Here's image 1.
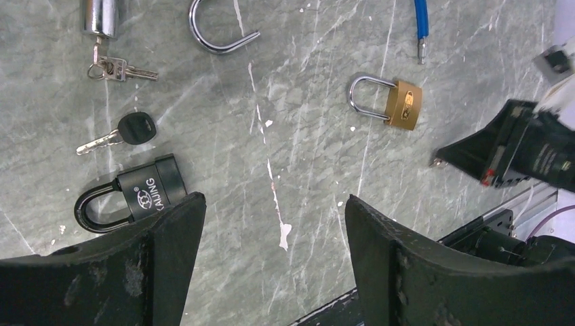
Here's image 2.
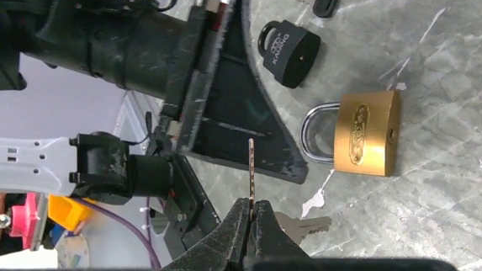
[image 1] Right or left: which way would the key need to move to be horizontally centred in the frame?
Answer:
right
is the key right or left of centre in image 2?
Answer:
right
